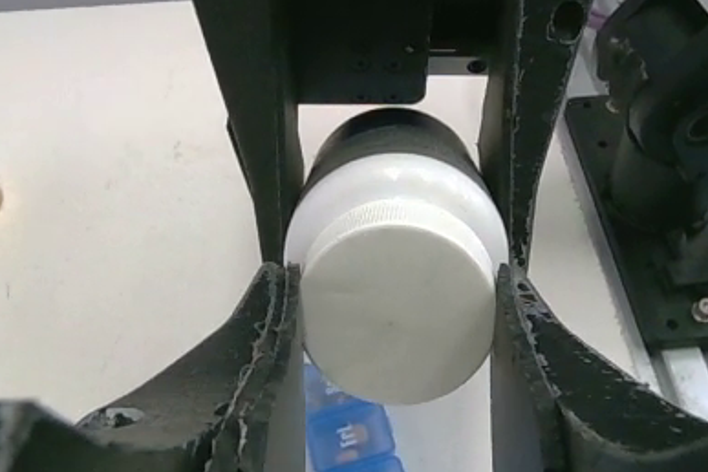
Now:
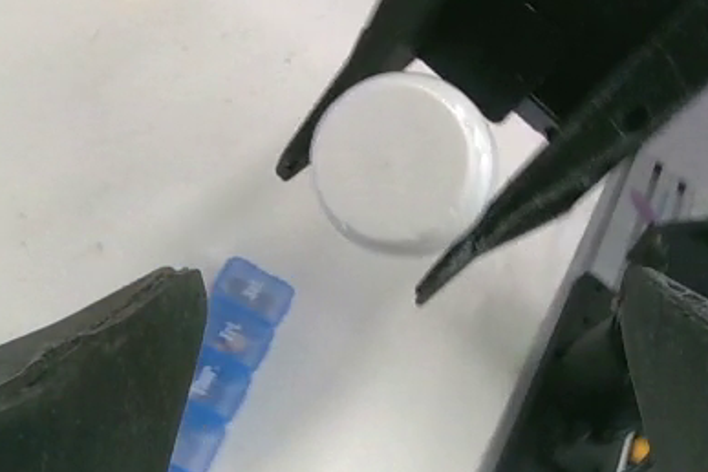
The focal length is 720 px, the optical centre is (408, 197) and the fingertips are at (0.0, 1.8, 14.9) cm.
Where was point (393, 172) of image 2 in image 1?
[401, 322]
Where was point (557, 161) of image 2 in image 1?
[529, 118]
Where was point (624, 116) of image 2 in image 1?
[553, 22]
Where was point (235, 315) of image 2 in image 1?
[338, 418]
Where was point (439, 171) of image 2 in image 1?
[447, 289]
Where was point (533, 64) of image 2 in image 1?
[413, 30]
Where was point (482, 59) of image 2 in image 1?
[359, 60]
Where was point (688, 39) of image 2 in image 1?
out of view
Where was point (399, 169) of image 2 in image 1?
[405, 315]
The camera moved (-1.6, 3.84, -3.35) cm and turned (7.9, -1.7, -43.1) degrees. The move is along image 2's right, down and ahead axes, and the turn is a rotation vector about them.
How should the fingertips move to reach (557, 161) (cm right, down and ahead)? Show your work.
In image 1: (529, 118)
Lens distortion: small
Corrected for the turn = (529, 118) rotated by (-7.9, 1.7, 43.1) degrees = (535, 321)
Shift in y = 321 - 161 = 160 px
Pixels from centre = 321 - 197 = 124 px
Depth = (focal length · move down - pixels from centre · move ahead) / shift = (720 · 3.84 - 124 · (-3.35)) / 160 = (2764.8 - (-415.4)) / 160 = 3180.2 / 160 = 19.9 cm
Right of the camera = (x - centre x) · depth / focal length = (557 - 408) · 19.9 / 720 = 4.1 cm
Down from the camera = (y - centre y) · depth / focal length = (161 - 197) · 19.9 / 720 = -1.0 cm
From the fingertips = (right, down, depth) - fingertips = (4.1, -1.0, 19.9) - (0.0, 1.8, 14.9) = (4.1, -2.8, 5.0) cm
Between the fingers? no
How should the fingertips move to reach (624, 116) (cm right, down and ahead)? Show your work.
In image 1: (553, 22)
Lens distortion: small
Corrected for the turn = (553, 22) rotated by (-7.9, 1.7, 43.1) degrees = (617, 266)
Shift in y = 266 - 116 = 150 px
Pixels from centre = 266 - 197 = 69 px
Depth = (focal length · move down - pixels from centre · move ahead) / shift = (720 · 3.84 - 69 · (-3.35)) / 150 = (2764.8 - (-231.15)) / 150 = 2995.95 / 150 = 20.0 cm
Right of the camera = (x - centre x) · depth / focal length = (624 - 408) · 20.0 / 720 = 6.0 cm
Down from the camera = (y - centre y) · depth / focal length = (116 - 197) · 20.0 / 720 = -2.2 cm
From the fingertips = (right, down, depth) - fingertips = (6.0, -2.2, 20.0) - (0.0, 1.8, 14.9) = (6.0, -4.0, 5.1) cm
Between the fingers? no
